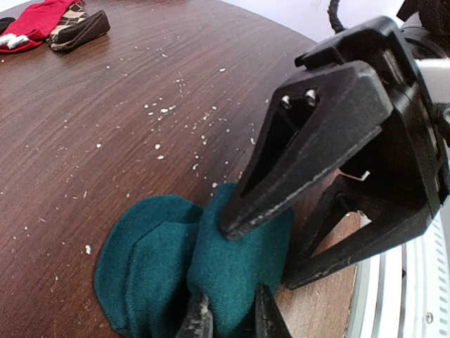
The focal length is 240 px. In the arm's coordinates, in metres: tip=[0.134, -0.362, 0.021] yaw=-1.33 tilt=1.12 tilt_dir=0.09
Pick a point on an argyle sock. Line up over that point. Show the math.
Argyle sock: at (77, 28)
Going straight down, the gripper lands at: (233, 296)
Offset right in the image ≈ -0.187 m
Offset up in the image ≈ 0.232 m
Image right, in the arm's axes = (cos(yaw), sin(yaw)) = (cos(-1.33), sin(-1.33)) = (0.238, -0.971)
Image up, in the arm's axes = (-sin(yaw), cos(yaw)) = (0.971, 0.238)
Move = offset right × image right + offset up × image up = -0.187 × (0.238, -0.971) + 0.232 × (0.971, 0.238) = (0.181, 0.237) m
New position = tip + move = (0.134, -0.362) + (0.181, 0.237) = (0.315, -0.125) m
Distance to move = √(0.181² + 0.237²) = 0.298 m
Already lined up (within 0.02 m)? 0.298 ≥ 0.02, so no
